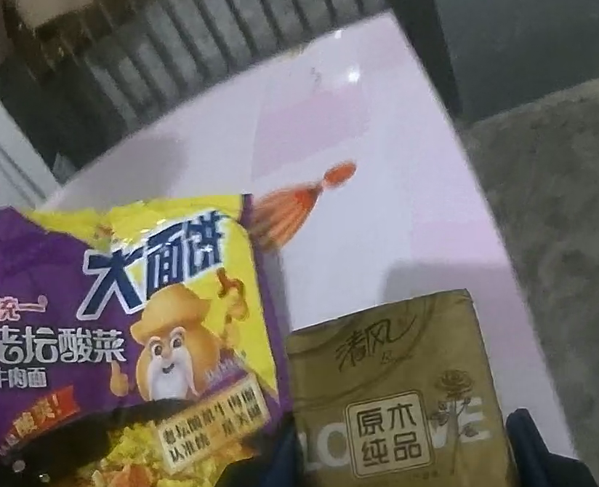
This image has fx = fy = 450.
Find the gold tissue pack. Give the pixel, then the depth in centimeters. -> (406,439), 9.2 centimetres
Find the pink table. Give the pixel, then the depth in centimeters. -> (370,140), 28.5 centimetres
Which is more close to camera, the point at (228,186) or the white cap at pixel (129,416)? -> not in this picture
